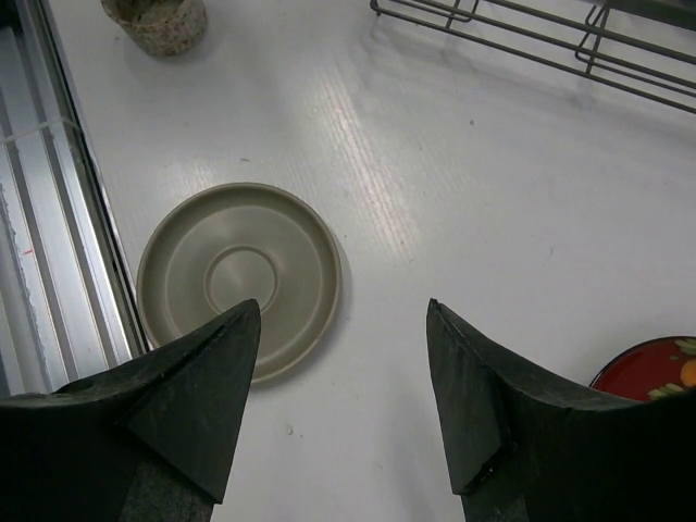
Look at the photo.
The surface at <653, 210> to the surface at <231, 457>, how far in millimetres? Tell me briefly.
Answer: Just about 334 mm.
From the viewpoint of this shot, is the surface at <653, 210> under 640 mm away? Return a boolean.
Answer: True
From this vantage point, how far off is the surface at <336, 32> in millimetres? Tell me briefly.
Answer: I'd say 354 mm.
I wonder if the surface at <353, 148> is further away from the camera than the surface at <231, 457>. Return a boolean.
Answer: True
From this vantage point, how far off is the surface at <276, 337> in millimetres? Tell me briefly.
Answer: I'd estimate 297 mm.
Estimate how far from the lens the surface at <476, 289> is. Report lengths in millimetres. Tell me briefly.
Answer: Approximately 306 mm.
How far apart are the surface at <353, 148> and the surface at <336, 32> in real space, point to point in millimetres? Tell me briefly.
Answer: Estimated: 106 mm.
